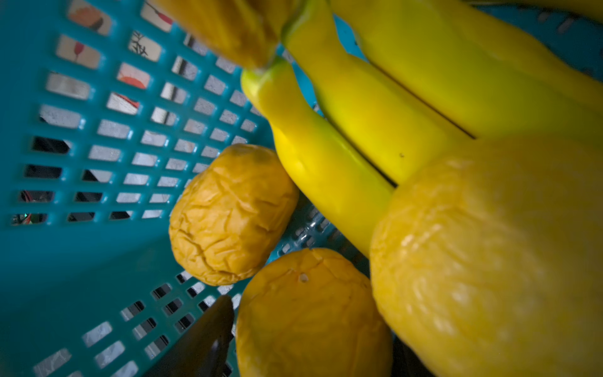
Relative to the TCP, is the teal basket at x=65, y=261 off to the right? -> no
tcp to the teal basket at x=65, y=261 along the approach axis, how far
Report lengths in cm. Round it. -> approximately 1 centimetre
